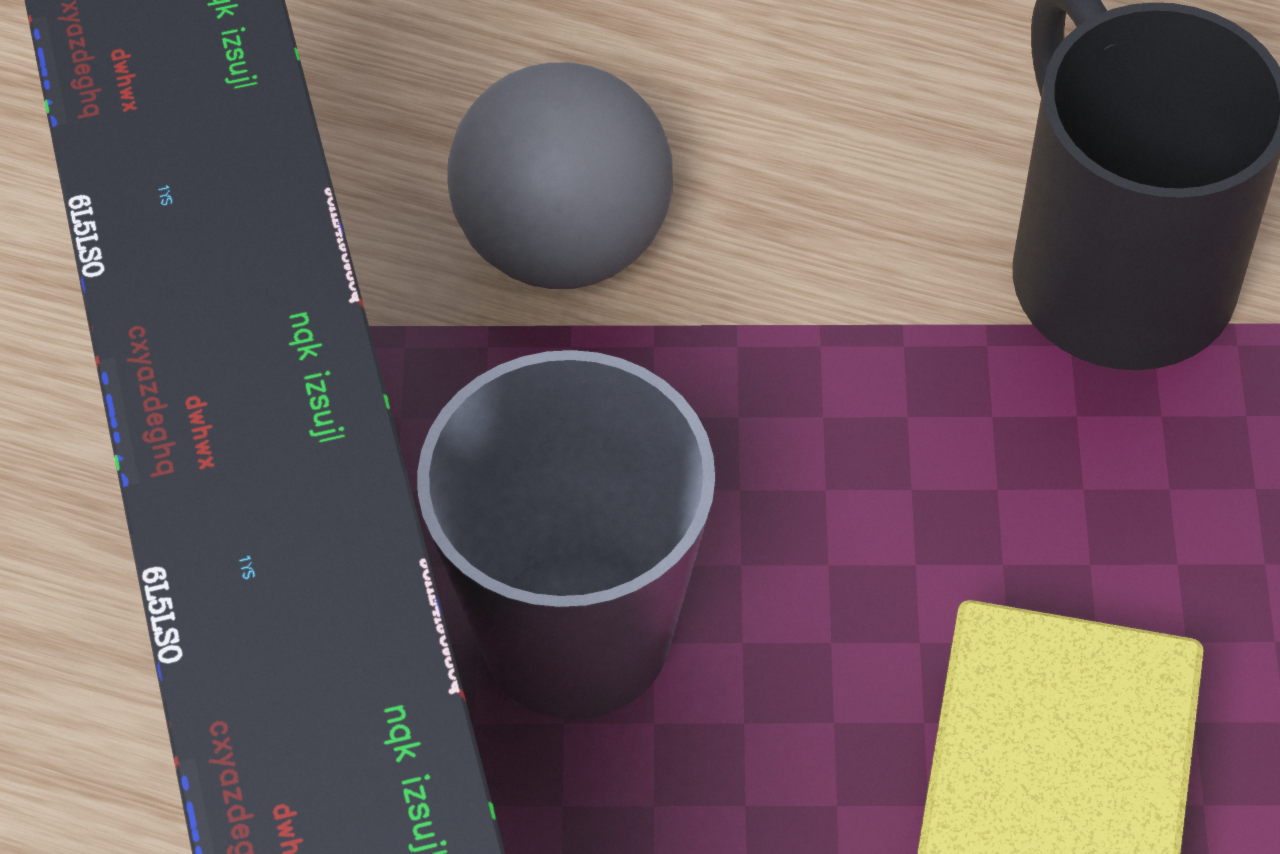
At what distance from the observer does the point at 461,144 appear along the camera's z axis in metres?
0.837

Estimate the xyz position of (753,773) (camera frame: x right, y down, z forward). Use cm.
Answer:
(3.1, 9.4, 78.6)

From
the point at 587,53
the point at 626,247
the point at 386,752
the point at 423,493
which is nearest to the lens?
the point at 386,752

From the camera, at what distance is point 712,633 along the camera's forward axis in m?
0.808

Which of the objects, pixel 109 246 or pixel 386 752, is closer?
pixel 386 752

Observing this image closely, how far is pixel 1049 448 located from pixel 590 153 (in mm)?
158

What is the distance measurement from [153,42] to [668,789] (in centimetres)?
25.5

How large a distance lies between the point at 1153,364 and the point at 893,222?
0.092m

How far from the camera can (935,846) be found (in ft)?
2.410

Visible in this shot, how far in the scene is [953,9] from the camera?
92.8 centimetres

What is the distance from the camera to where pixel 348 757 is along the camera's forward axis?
560 mm

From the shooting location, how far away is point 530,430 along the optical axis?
772 mm

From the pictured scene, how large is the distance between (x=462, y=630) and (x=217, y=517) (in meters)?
0.228

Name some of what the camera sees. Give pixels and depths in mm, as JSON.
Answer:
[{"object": "mug", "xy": [1151, 127], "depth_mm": 858}, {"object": "cup", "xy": [568, 521], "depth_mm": 806}]

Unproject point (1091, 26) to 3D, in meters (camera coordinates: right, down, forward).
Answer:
(0.127, -0.112, 0.811)

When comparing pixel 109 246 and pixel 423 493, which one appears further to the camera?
pixel 423 493

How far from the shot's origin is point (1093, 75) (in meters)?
0.832

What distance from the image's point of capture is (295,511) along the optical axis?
1.932 ft
